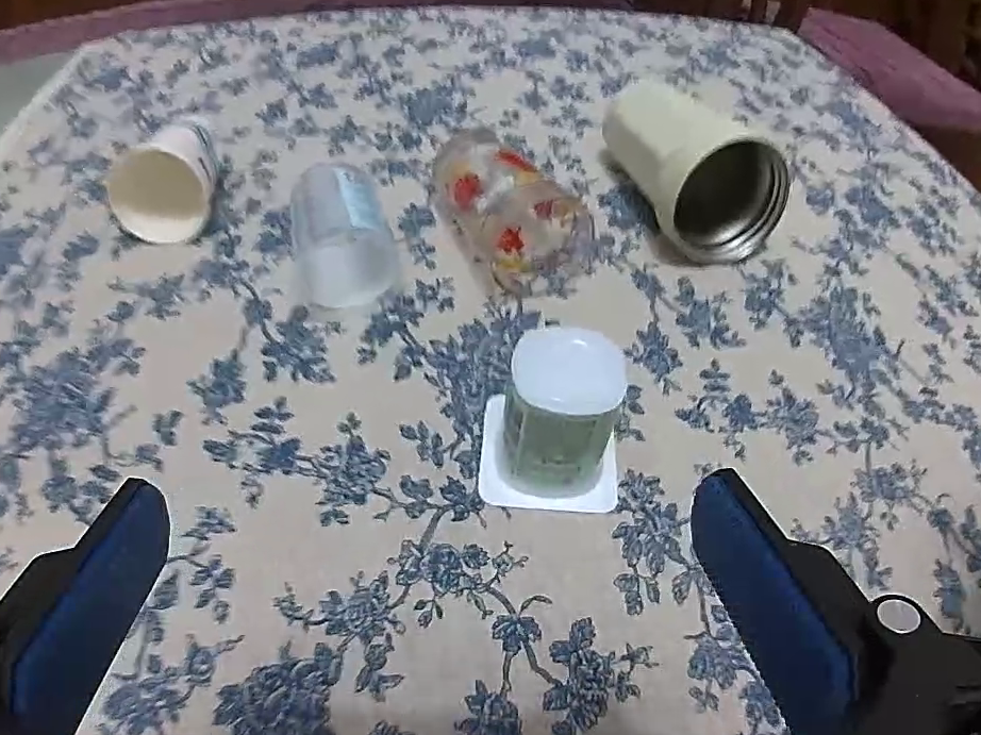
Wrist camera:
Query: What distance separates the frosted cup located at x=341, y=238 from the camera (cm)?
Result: 33.4
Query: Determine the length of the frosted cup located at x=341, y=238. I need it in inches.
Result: 3.3
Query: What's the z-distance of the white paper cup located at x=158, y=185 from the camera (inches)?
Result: 15.4
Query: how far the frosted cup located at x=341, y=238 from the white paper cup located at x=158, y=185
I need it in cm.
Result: 14.8
